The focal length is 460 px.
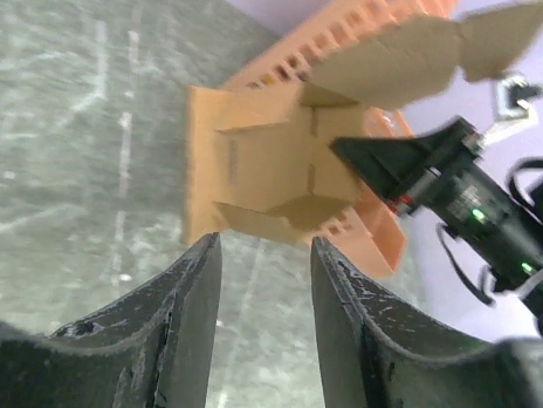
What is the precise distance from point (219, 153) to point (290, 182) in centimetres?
15.4

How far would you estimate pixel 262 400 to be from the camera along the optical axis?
47.8 cm

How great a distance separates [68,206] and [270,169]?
0.588 ft

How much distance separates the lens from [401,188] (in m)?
0.408

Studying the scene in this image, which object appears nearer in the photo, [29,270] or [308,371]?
[29,270]

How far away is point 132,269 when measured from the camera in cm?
42.1

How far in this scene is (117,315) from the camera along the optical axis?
84mm

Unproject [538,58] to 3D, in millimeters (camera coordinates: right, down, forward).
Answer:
(498, -271, 839)

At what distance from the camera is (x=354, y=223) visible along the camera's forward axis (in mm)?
571

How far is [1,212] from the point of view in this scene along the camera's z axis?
35.5 centimetres

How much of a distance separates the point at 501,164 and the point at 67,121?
2.433 feet

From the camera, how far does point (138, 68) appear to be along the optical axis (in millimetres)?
510

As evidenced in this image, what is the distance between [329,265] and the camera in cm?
12.1

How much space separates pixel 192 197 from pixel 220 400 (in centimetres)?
26.2

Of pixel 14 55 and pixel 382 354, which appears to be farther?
pixel 14 55

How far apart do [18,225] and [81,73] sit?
17.5cm

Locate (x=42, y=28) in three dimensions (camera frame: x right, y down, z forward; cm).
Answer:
(-22.2, -17.0, 43.7)

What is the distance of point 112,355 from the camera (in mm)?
58

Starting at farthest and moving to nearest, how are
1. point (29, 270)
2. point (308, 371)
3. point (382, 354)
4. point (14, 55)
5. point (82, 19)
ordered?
point (308, 371) > point (82, 19) > point (14, 55) > point (29, 270) > point (382, 354)

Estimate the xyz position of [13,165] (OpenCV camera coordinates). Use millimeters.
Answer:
(-213, -31, 374)

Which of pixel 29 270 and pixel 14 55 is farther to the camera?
pixel 14 55

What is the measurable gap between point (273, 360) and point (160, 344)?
1.487 feet

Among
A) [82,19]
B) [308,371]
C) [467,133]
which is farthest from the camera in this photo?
[308,371]
